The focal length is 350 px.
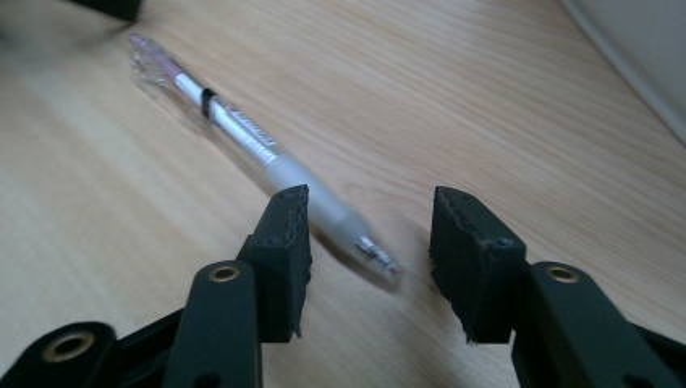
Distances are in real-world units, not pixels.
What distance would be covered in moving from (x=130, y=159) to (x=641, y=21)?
0.200 m

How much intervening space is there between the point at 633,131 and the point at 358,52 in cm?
11.4

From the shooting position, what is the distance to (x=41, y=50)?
0.155 m

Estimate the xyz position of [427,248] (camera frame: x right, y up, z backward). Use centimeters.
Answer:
(2.7, -1.7, -11.1)

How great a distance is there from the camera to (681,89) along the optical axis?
0.126 meters

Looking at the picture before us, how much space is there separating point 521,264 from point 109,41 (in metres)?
0.187

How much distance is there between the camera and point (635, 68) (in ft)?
0.465

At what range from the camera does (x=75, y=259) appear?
0.356 feet

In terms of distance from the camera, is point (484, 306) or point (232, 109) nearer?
point (484, 306)

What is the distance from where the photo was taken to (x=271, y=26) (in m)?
0.164

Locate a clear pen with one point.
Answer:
(243, 134)

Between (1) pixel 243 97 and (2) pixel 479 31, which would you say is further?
(2) pixel 479 31

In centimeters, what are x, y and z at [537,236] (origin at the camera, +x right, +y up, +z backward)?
(6.3, -1.4, -11.3)

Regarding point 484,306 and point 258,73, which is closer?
point 484,306

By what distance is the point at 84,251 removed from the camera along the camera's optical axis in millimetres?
110

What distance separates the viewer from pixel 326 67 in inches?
5.94

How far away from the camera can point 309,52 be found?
15.5 cm

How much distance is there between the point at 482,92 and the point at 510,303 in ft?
0.328
